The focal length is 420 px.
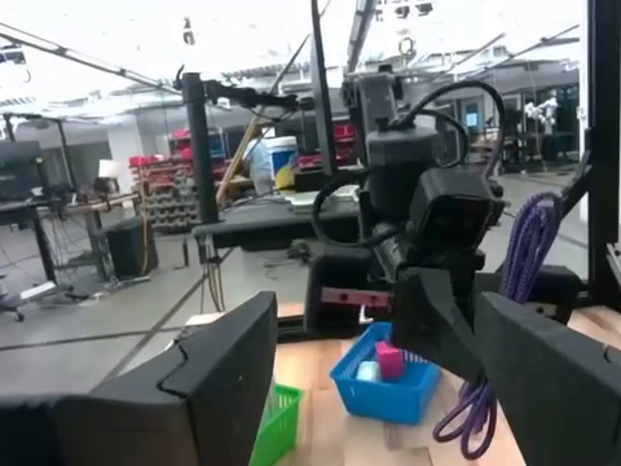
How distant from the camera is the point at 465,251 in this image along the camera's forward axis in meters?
0.292

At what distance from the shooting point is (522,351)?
0.081 meters

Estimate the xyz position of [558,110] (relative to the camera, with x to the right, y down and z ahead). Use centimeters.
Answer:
(274.3, -135.3, 443.3)

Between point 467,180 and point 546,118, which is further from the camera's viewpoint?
point 546,118

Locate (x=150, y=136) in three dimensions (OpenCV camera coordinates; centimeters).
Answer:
(-174.9, -106.1, 475.0)

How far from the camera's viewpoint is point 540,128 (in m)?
4.501

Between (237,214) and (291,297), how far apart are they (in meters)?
1.939

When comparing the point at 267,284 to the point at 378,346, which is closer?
the point at 378,346

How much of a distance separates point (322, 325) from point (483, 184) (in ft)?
0.477

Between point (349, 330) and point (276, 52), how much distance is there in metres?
4.382

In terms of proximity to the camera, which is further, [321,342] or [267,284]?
[267,284]

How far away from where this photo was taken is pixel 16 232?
414.6cm

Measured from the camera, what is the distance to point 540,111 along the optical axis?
4.462m

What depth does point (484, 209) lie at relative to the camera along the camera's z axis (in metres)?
0.272

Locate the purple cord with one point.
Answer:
[524, 264]

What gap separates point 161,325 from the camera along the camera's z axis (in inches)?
119.08

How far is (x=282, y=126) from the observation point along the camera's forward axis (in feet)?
4.737

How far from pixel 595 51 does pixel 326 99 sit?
0.629 metres
